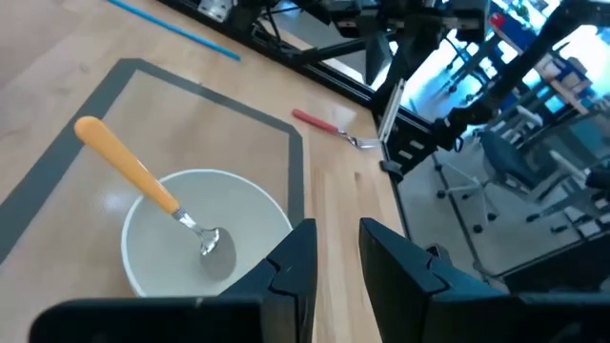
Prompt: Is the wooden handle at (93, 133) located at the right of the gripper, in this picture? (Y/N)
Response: N.

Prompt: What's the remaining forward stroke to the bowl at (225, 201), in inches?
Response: 7.6 in.

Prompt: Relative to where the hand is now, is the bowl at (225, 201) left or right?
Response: Left.

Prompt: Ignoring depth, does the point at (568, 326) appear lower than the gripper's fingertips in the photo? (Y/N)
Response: Y.

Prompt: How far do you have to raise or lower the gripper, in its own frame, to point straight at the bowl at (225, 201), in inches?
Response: 3.1 in down.

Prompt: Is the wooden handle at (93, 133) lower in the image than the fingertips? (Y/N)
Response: N.

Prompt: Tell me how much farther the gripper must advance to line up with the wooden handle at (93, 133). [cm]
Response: 11.5 cm.

